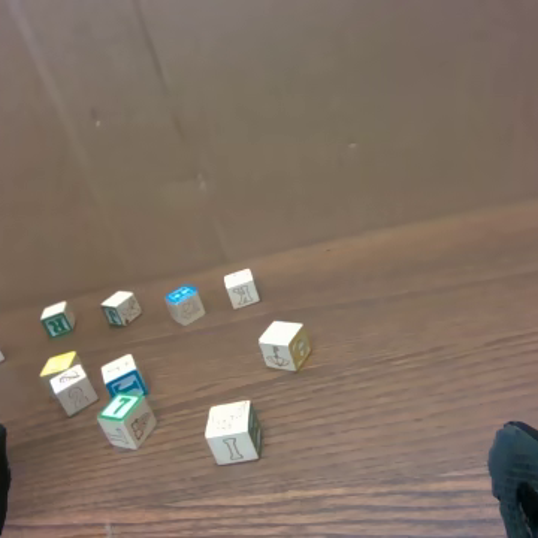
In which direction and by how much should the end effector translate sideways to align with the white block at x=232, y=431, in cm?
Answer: Left by 2.0 cm.
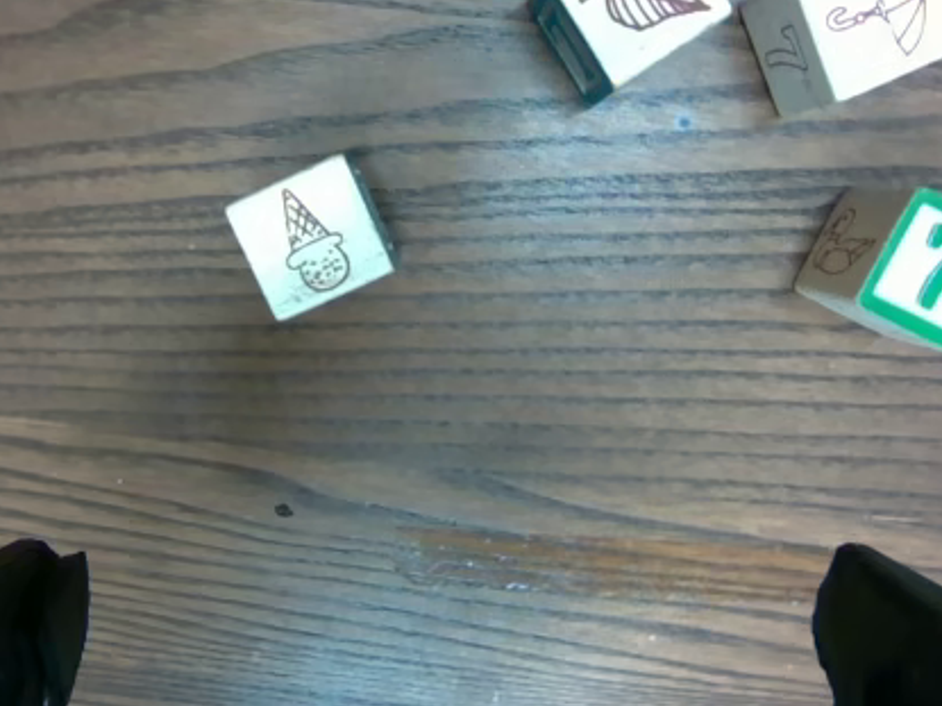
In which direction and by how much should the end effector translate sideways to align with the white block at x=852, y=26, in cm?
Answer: Right by 9.4 cm.
